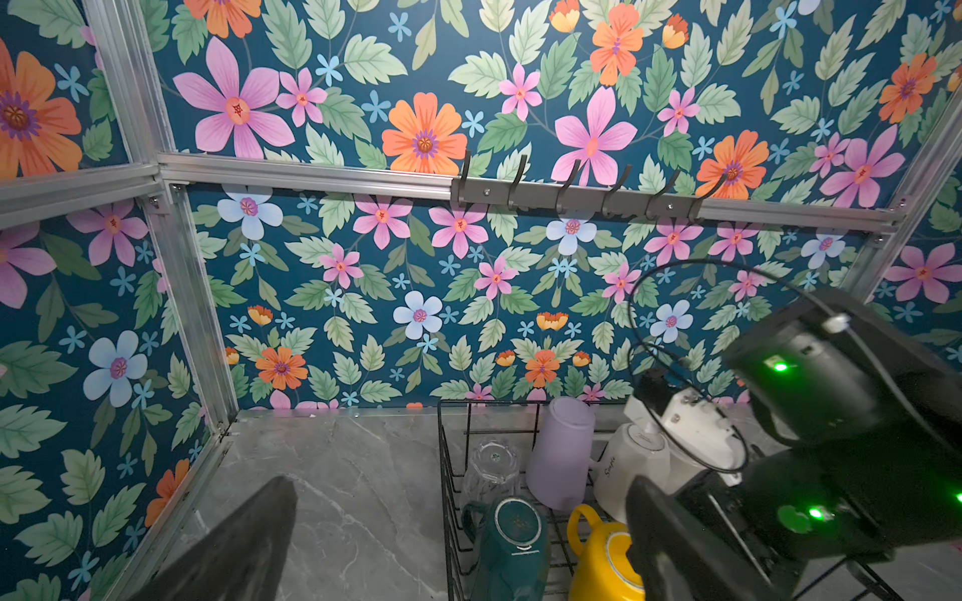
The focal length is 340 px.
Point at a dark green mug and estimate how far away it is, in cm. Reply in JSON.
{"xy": [509, 535], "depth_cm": 32.2}
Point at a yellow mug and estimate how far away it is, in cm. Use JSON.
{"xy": [606, 579], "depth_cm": 31.3}
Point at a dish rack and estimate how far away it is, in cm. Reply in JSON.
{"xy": [509, 414], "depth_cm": 66.6}
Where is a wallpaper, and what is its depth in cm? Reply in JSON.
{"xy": [101, 414], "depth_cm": 39.1}
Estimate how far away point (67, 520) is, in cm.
35.5
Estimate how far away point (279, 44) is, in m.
0.410
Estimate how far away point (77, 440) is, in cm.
36.5
